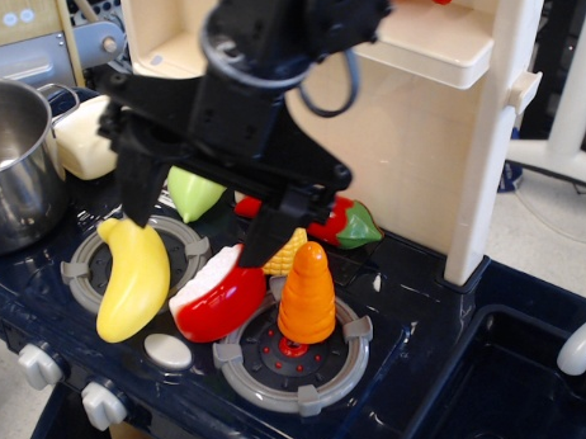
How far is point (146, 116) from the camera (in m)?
0.29
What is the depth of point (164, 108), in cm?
29.1
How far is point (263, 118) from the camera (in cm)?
27.2
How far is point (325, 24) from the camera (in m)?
0.24
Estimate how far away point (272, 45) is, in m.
0.24
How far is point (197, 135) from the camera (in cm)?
28.6
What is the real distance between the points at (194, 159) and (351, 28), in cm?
9.0
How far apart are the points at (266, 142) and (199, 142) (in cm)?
2.6
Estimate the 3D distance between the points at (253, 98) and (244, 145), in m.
0.02
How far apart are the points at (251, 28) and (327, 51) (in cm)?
2.5
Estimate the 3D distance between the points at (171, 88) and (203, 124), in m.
0.03
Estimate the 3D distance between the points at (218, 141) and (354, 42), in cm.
6.4
